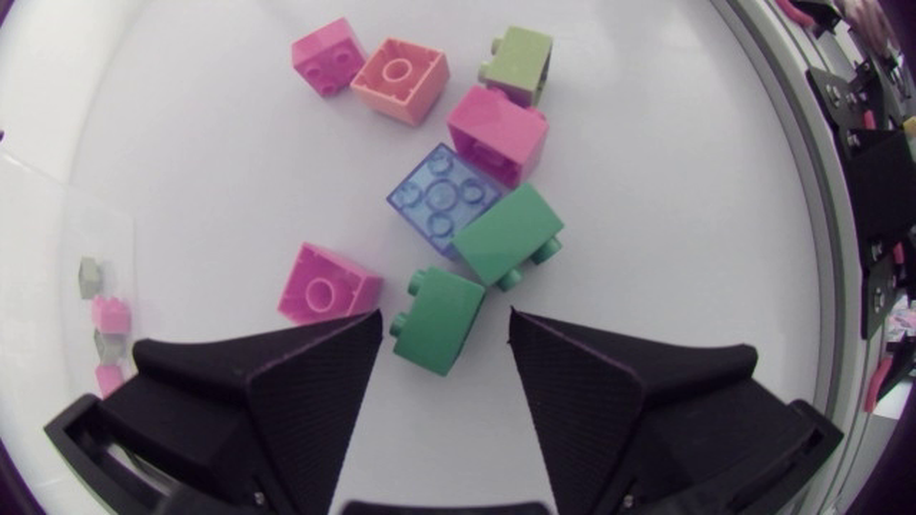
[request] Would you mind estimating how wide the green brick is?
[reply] 2.0cm
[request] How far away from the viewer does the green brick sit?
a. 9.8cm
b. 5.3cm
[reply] a.
